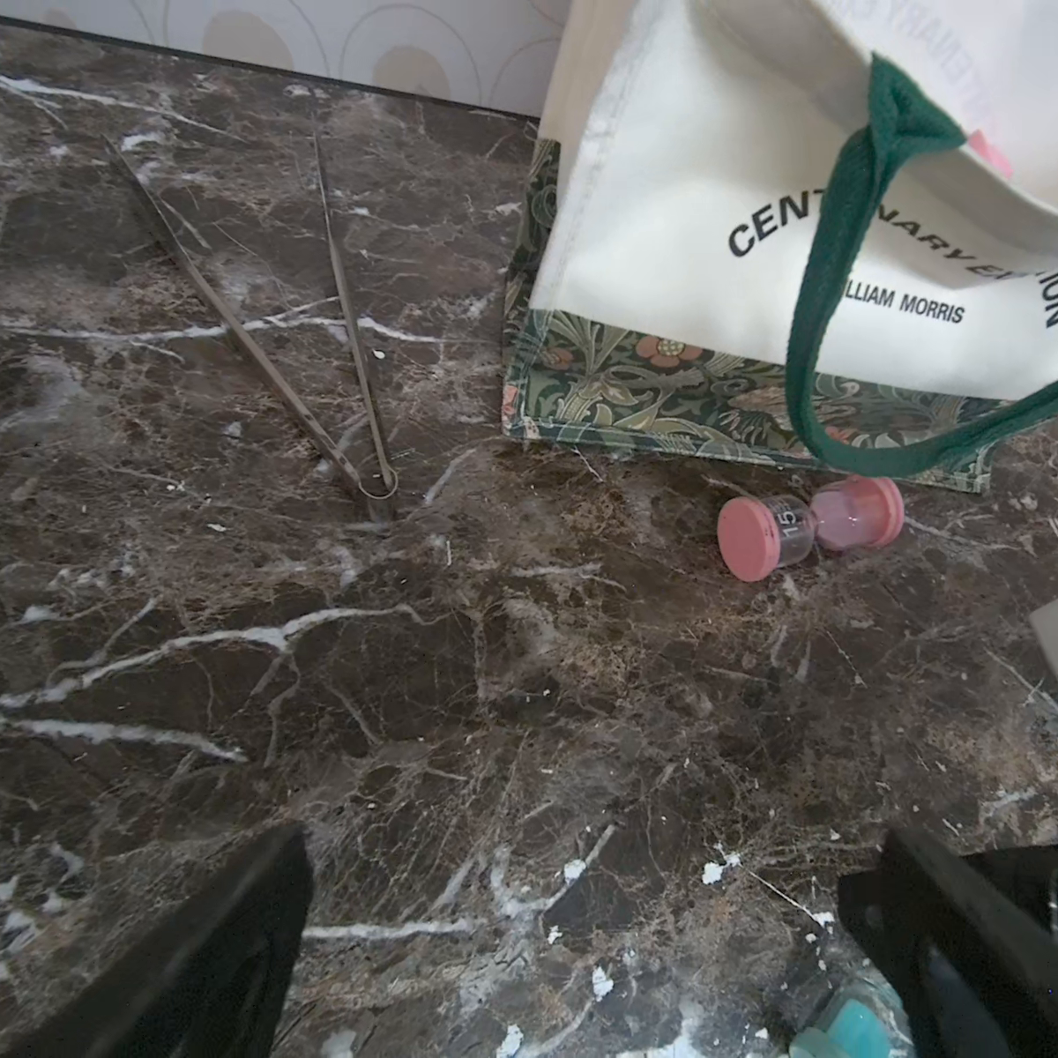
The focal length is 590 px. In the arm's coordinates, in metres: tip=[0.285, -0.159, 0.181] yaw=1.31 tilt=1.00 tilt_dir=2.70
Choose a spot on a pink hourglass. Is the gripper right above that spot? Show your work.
Pink hourglass: at (807, 526)
Spot straight below the gripper: (478, 871)
Offset right in the image ~ 0.157 m
Offset up in the image ~ 0.150 m
Image right, in the arm's axes = (cos(yaw), sin(yaw)) = (cos(1.31), sin(1.31)) = (0.258, 0.966)
Image up, in the arm's axes = (-sin(yaw), cos(yaw)) = (-0.966, 0.258)
Move = offset right * image right + offset up * image up = 0.157 * (0.258, 0.966) + 0.150 * (-0.966, 0.258) = (-0.104, 0.190) m
Goal = tip + move = (0.285, -0.159) + (-0.104, 0.190) = (0.181, 0.031) m
Length of the move = sqrt((-0.104)**2 + 0.190**2) = 0.217 m
Lined up (within 0.02 m)? 0.217 >= 0.02, so no
